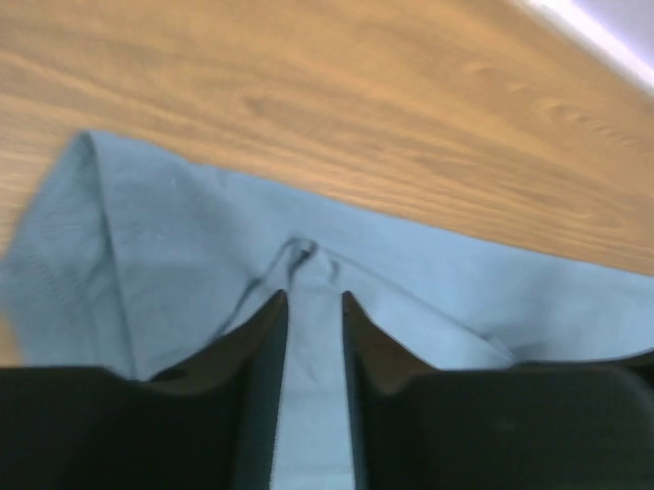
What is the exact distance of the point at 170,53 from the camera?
0.591 ft

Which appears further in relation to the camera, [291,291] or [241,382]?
[291,291]

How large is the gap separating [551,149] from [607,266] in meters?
0.145

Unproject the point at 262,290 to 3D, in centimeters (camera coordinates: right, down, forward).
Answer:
(-3.5, 2.1, 20.7)

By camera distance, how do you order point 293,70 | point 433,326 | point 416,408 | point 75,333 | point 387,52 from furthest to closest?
1. point 433,326
2. point 387,52
3. point 293,70
4. point 75,333
5. point 416,408

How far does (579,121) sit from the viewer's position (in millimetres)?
345

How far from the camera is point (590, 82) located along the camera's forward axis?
0.349 metres

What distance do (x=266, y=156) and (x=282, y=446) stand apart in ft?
0.507

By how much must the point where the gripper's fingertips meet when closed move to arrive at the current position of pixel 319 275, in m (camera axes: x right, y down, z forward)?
(0.001, -0.005, 0.072)

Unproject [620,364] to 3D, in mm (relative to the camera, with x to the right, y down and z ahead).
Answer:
(200, 79, 272)

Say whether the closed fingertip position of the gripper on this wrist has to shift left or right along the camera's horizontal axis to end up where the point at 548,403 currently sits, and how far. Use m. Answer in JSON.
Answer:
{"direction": "right", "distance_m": 0.024}

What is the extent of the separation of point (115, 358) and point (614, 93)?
17.90 inches

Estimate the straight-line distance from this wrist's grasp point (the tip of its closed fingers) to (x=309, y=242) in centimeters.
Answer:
7.0

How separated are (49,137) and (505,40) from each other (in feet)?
0.970

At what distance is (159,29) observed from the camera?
177 millimetres

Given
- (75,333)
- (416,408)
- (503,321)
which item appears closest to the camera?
(416,408)

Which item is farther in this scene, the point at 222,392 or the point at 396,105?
the point at 396,105

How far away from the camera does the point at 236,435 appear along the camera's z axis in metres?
0.072

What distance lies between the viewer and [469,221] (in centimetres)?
28.3

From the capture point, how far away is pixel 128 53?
172mm

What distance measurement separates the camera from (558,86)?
32.6cm

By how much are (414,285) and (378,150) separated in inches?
3.50

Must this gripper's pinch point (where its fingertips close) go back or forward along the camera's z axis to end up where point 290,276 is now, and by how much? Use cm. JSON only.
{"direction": "forward", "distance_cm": 6.4}

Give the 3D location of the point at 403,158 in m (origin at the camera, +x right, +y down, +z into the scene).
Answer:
(0.046, -0.057, 0.250)

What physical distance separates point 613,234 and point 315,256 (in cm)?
33.2

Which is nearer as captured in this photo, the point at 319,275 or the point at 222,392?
the point at 222,392

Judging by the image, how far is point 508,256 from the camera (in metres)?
0.303
